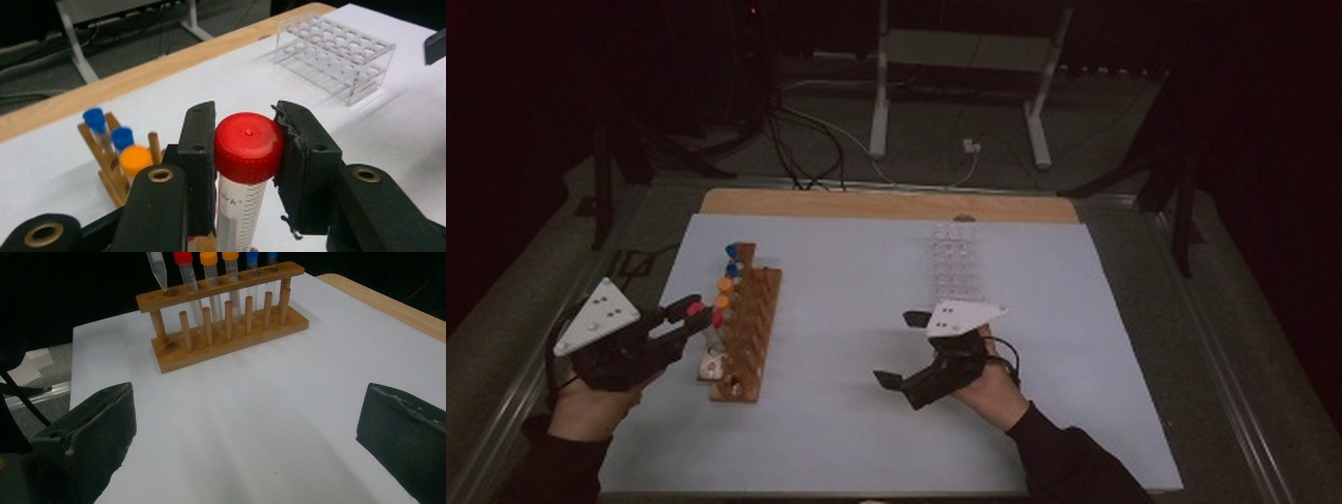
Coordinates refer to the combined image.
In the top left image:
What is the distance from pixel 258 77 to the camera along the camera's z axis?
498 mm

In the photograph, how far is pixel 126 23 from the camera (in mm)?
2150

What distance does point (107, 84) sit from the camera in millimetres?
529

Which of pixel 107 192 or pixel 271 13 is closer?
pixel 107 192

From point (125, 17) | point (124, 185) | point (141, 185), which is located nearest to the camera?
point (141, 185)

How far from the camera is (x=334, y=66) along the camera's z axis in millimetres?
431

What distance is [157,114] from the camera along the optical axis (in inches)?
17.12

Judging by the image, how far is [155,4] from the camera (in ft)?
7.432

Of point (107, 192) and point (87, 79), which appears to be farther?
point (87, 79)

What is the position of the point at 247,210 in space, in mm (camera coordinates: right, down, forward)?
(8, 28, 102)

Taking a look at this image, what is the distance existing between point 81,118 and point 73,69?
58.76 inches

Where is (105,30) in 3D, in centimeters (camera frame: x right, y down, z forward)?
(-81.3, -66.3, 206.2)

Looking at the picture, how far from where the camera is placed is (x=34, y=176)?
35.4 cm

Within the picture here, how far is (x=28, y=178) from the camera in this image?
352mm

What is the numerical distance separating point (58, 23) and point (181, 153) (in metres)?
2.315

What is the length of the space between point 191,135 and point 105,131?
0.195 m

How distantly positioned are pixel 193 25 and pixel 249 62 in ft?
5.106

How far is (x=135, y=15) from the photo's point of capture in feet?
7.337

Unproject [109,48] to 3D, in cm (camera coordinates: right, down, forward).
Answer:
(-71.8, -49.2, 189.4)

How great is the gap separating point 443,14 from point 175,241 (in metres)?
1.201

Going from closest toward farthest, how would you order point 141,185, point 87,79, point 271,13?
1. point 141,185
2. point 87,79
3. point 271,13

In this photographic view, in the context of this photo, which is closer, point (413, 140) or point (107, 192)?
point (107, 192)
